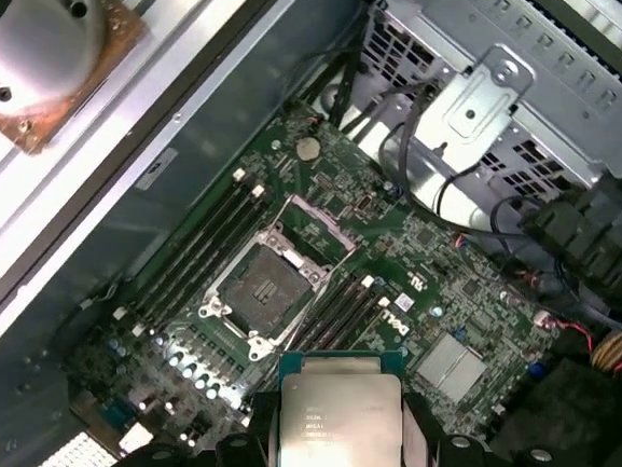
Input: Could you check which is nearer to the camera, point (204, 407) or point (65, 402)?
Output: point (65, 402)
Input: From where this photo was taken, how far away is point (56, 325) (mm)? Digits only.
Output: 294
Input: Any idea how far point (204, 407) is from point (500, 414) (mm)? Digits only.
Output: 247
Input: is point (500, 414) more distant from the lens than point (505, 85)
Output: Yes
